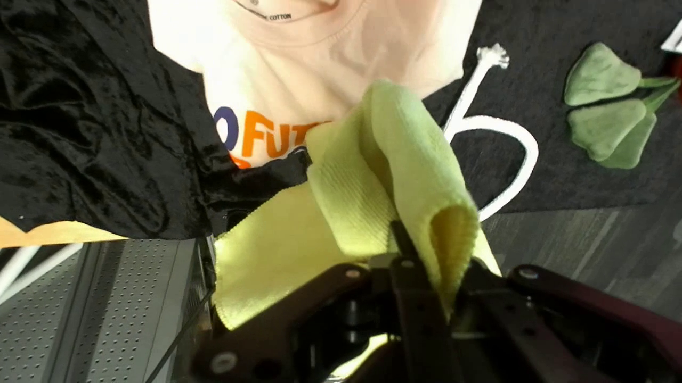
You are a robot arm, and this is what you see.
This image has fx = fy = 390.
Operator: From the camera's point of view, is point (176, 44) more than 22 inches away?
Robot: no
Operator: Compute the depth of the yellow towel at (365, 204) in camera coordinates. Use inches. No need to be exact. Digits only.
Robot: 6
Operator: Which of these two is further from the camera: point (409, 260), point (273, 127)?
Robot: point (273, 127)
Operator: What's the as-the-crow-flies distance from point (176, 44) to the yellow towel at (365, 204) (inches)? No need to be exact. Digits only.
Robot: 8
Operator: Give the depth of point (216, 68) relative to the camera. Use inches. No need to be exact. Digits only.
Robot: 11
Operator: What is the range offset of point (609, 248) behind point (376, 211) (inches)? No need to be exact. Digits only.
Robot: 78
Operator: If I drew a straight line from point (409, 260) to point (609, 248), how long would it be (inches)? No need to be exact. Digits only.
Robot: 98
